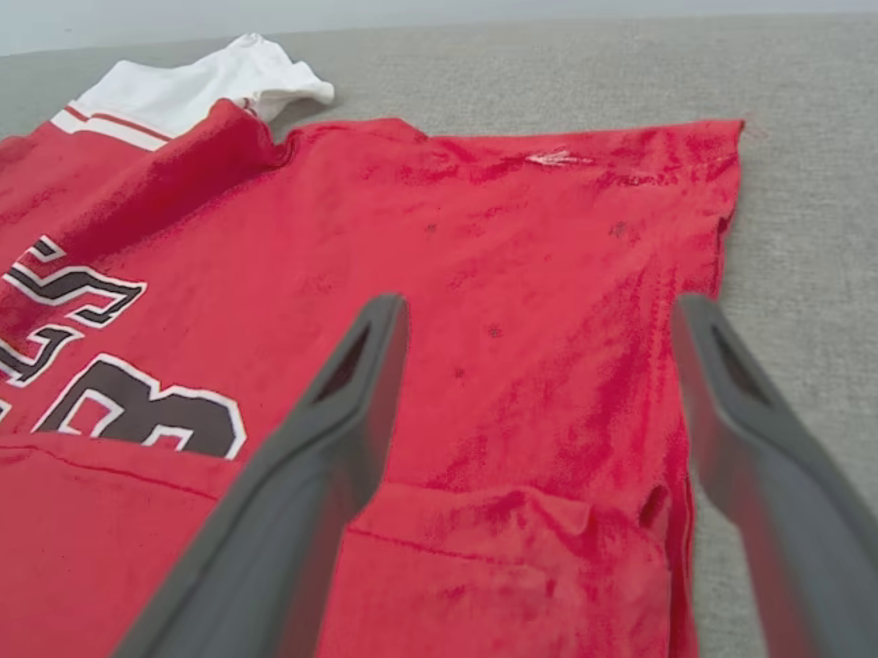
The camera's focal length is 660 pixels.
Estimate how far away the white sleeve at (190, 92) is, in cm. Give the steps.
True size ≈ 12.5 cm
Edge pixels: (83, 115), (309, 67)
Apparent size = √((309 - 83)² + (115 - 67)²) = 231 px
Depth = focal length · true size / apparent size = 660 · 12.5 / 231 = 35.7 cm
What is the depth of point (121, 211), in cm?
27.6
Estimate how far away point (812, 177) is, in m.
0.259
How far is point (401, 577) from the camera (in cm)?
17.0
